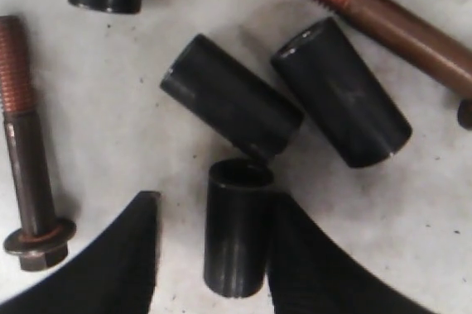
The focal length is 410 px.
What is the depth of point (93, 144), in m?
0.12
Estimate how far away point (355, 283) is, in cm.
7.2
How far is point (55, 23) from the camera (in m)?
0.12
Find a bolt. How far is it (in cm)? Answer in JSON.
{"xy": [26, 147], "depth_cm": 11.8}
